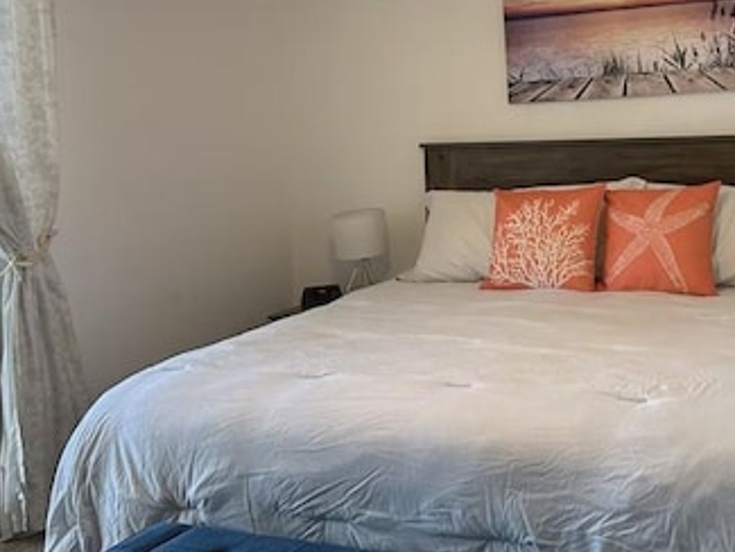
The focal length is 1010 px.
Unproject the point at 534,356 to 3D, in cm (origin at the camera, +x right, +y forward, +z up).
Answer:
(43, 262, -21)

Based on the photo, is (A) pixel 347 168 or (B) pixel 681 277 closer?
(B) pixel 681 277

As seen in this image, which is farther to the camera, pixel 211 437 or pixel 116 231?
pixel 116 231

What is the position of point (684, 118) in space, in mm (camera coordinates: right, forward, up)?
(1219, 3750, 602)

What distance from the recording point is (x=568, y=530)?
6.60 ft

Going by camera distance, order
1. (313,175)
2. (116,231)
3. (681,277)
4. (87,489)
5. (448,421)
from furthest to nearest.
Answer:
1. (313,175)
2. (116,231)
3. (681,277)
4. (87,489)
5. (448,421)

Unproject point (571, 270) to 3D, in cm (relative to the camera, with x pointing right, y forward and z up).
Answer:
(70, 343, 2)

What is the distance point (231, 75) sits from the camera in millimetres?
4406

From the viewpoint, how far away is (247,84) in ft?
14.7

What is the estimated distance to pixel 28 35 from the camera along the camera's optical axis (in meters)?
3.43

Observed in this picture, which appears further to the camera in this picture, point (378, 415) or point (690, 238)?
point (690, 238)

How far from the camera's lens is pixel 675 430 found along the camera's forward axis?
2006mm

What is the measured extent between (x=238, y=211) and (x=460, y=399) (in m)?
2.38

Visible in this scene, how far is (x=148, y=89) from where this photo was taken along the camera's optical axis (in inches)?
158

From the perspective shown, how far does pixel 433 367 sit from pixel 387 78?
2.10m

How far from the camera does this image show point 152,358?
410 cm

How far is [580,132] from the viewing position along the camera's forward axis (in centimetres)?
397

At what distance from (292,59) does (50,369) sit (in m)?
1.81

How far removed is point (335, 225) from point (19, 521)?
1541 mm

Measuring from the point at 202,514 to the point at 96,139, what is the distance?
182 centimetres

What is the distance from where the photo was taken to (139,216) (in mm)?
3999

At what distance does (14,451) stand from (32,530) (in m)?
0.27

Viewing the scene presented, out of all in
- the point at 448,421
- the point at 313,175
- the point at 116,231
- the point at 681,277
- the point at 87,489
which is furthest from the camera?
the point at 313,175
